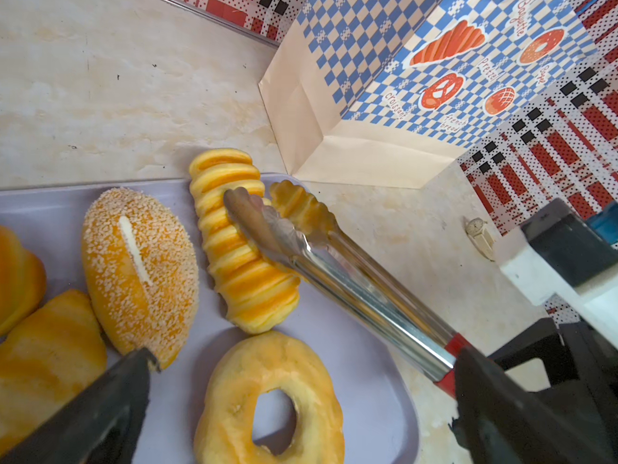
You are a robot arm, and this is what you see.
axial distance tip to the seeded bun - 3.3 inches
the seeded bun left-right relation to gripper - left
